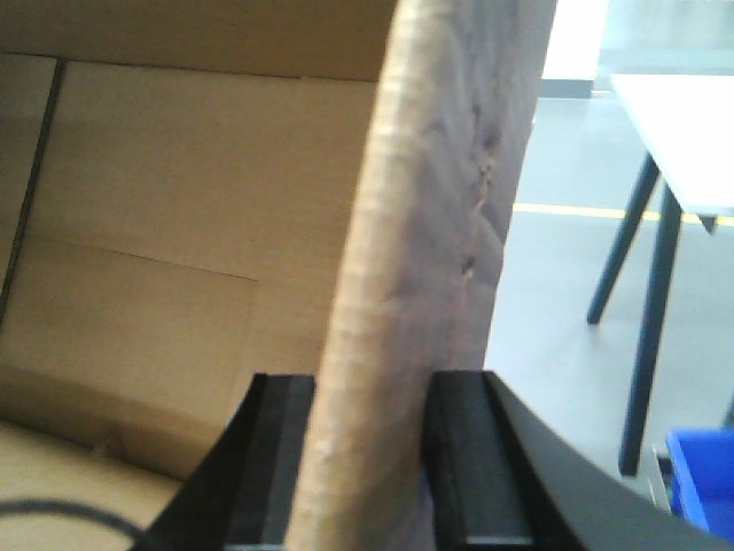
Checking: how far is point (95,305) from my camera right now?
385 millimeters
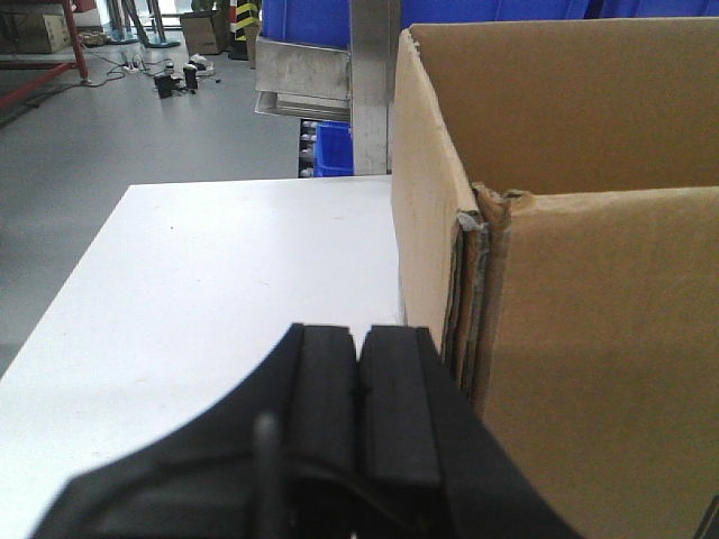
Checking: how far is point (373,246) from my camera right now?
631 millimeters
